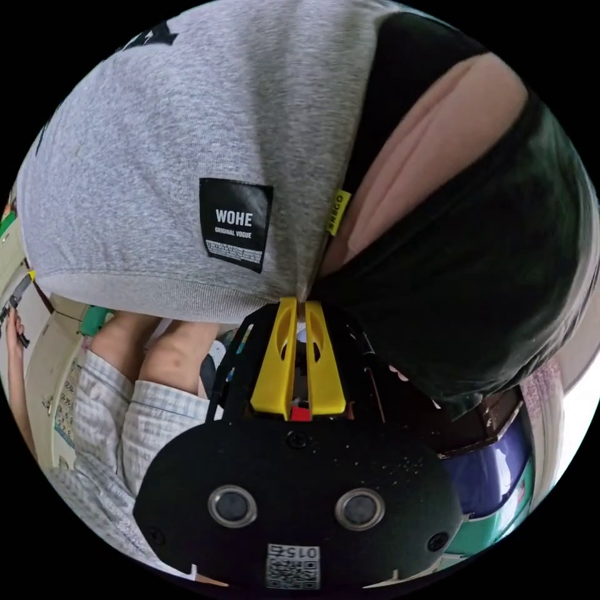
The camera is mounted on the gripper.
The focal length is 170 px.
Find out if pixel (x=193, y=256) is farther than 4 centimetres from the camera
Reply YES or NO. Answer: YES.
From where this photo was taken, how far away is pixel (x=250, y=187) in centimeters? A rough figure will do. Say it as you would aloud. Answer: Seven centimetres.
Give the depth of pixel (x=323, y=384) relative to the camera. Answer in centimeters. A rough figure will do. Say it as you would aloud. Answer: Seven centimetres.
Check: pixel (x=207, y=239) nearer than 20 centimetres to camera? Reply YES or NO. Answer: YES.
